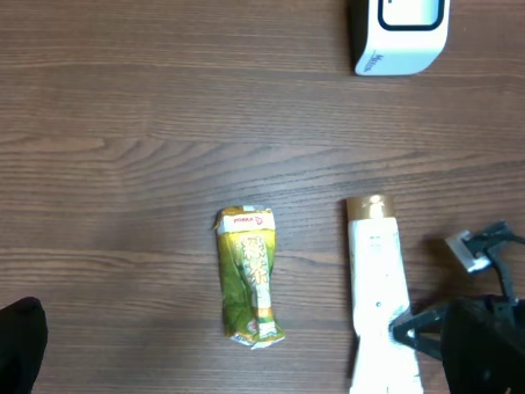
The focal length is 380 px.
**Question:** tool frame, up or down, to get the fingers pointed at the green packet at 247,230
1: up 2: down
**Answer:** 2

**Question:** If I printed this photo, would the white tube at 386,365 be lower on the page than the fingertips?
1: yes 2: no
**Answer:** 1

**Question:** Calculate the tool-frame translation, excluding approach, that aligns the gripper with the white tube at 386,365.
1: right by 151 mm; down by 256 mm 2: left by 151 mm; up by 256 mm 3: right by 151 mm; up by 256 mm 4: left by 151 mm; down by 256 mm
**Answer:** 1

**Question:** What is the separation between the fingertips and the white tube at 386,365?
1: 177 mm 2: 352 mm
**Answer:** 2

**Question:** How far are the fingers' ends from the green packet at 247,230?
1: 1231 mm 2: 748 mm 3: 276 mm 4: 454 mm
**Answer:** 3

